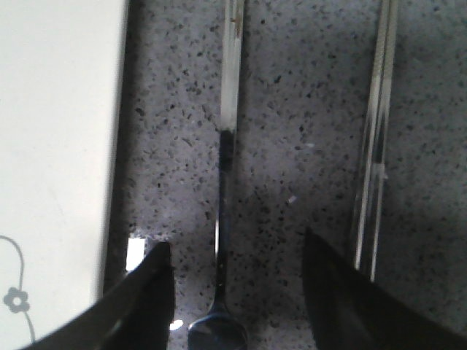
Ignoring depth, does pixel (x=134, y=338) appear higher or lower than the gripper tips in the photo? lower
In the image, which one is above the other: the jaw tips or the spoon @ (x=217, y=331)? the jaw tips
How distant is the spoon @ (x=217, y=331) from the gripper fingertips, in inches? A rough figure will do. 2
